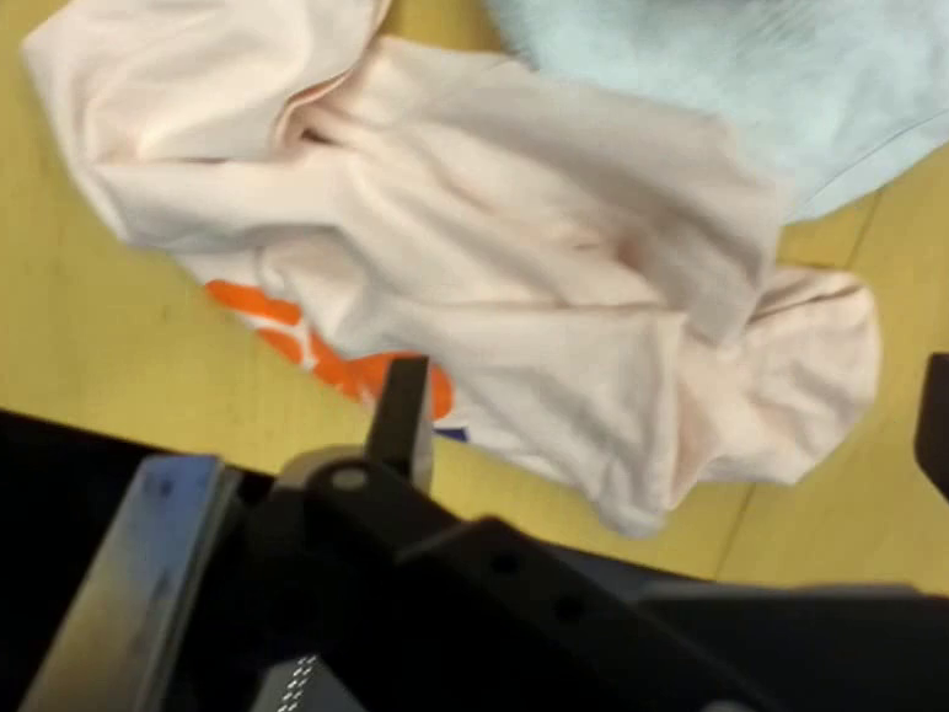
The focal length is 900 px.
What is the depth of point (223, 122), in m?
0.345
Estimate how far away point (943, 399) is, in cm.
15.4
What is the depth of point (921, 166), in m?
0.339
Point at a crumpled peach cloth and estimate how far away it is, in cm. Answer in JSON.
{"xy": [422, 197], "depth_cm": 35.6}
